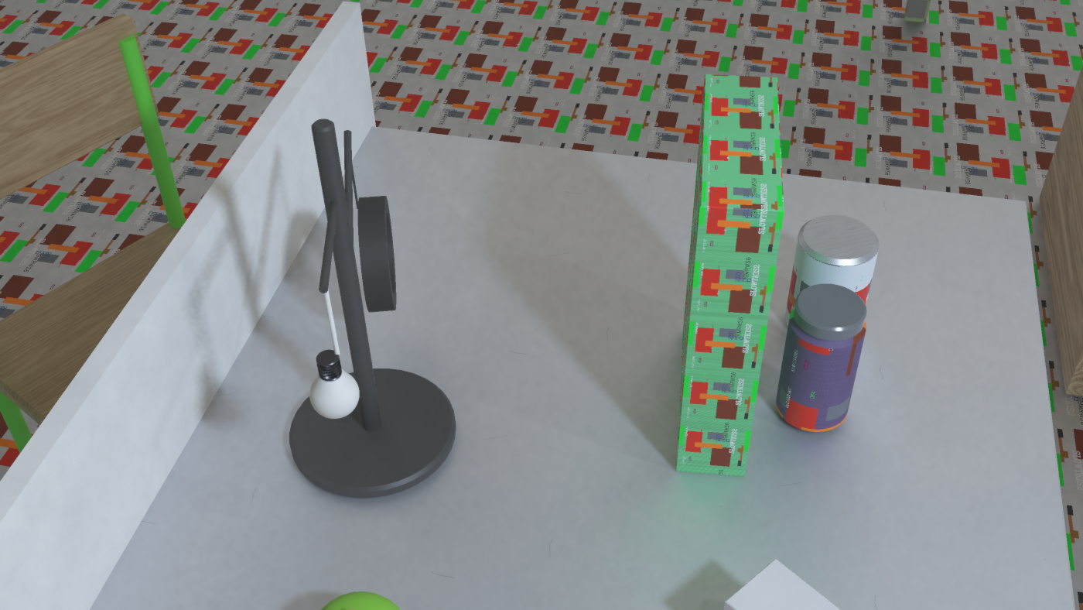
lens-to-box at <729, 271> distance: 0.890m
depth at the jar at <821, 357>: 1.012m
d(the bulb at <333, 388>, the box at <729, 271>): 0.304m
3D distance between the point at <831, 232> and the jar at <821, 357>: 0.157m
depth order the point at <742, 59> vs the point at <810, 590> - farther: The point at <742, 59>
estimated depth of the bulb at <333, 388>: 0.865m
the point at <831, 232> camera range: 1.117m
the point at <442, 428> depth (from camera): 1.073m
